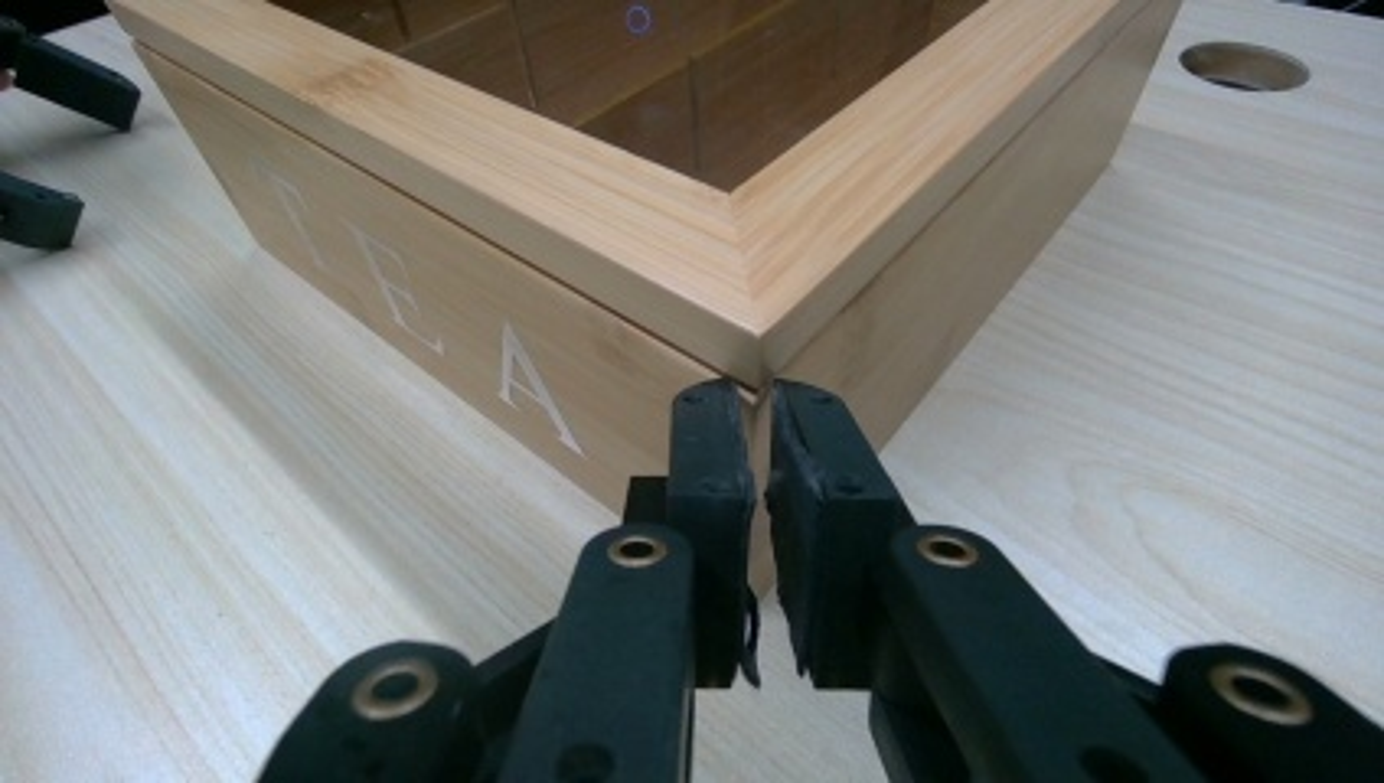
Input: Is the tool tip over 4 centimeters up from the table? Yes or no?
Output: Yes.
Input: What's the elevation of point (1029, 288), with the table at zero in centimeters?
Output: It's 0.0 centimeters up.
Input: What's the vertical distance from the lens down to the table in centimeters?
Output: The camera is at 15.4 centimeters.
